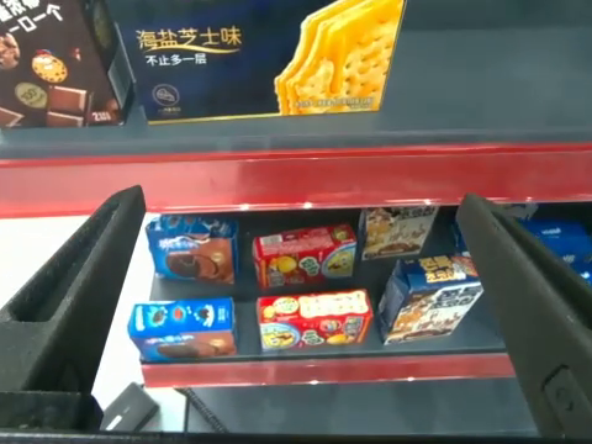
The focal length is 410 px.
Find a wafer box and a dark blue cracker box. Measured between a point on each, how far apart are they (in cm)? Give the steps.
Wafer box: at (237, 57), depth ≈ 21.6 cm
Dark blue cracker box: at (183, 328), depth ≈ 49.4 cm
Gap in the image plane ≈ 23.0 cm
Depth gap = 49.4 - 21.6 = 27.8 cm
Distance = sqrt(gap in the image plane^2 + depth gap^2) = sqrt(23.0^2 + 27.8^2) = 36.1 cm
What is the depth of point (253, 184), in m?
0.245
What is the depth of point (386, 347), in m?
0.550
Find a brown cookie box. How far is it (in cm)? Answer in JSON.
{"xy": [31, 49], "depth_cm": 21.0}
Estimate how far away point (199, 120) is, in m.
0.248
